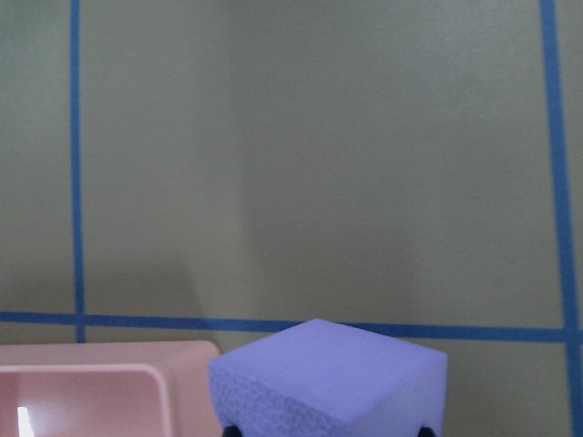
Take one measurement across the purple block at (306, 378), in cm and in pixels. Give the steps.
Actual span ~ 9.2 cm
Edge pixels: (209, 378), (445, 378)
Span in pixels = 445 - 209 = 236 px
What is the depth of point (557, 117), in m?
0.29
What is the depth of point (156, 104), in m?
0.37
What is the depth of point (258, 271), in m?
0.34
